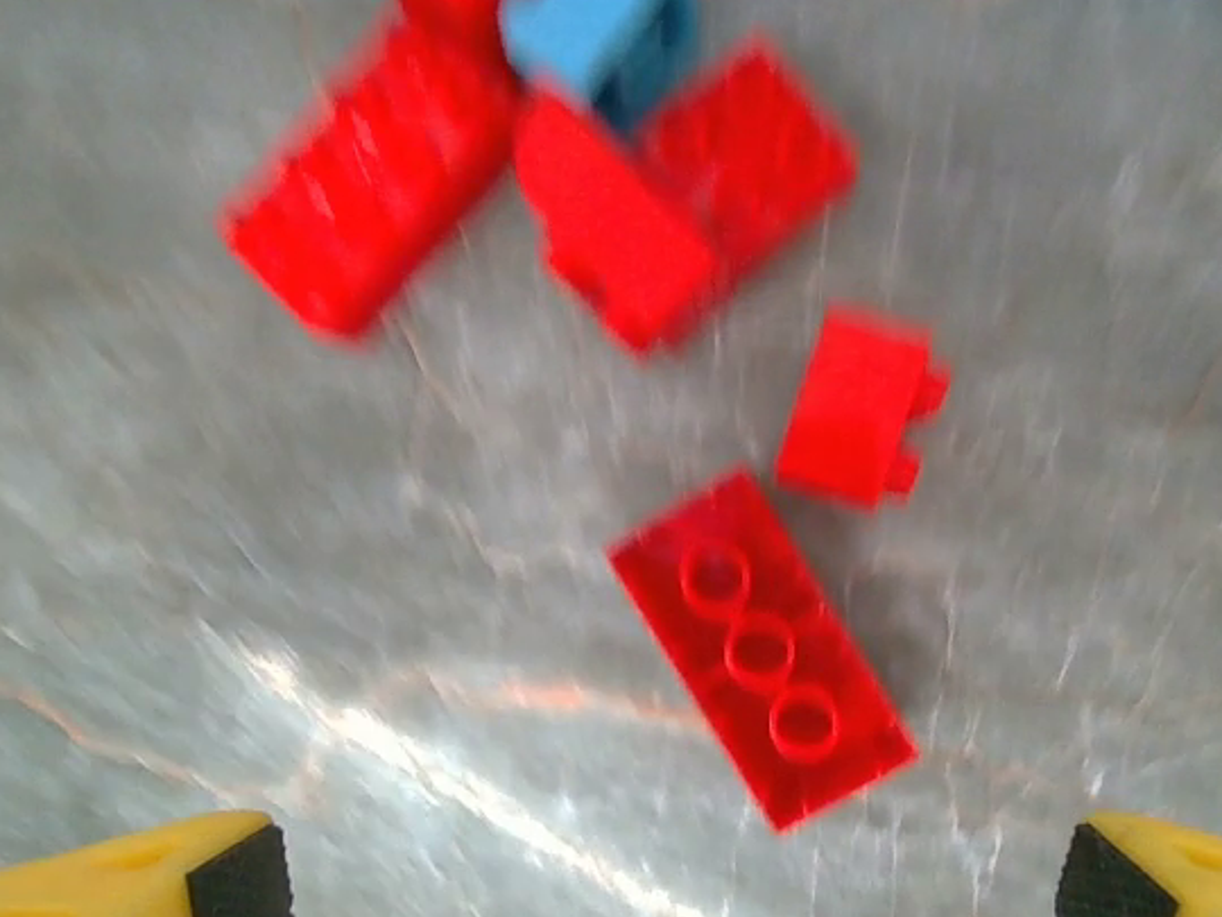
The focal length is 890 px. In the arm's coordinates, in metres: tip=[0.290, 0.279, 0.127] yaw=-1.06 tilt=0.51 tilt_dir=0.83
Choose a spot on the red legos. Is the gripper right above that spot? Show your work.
Red legos: pixel (369, 175)
Where the gripper would land: (741, 714)
Error right in the image: about -0.074 m
Error up in the image: about 0.107 m
Image right, in the arm's axes = (cos(yaw), sin(yaw)) = (cos(-1.06), sin(-1.06)) = (0.489, -0.872)
Image up, in the arm's axes = (-sin(yaw), cos(yaw)) = (0.872, 0.489)
Move = error right * image right + error up * image up = -0.074 * (0.489, -0.872) + 0.107 * (0.872, 0.489) = (0.057, 0.117) m
Target = tip + move = (0.290, 0.279) + (0.057, 0.117) = (0.347, 0.396) m
Distance to move = sqrt(0.057^2 + 0.117^2) = 0.130 m
Lined up (within 0.02 m)? 0.130 >= 0.02, so no
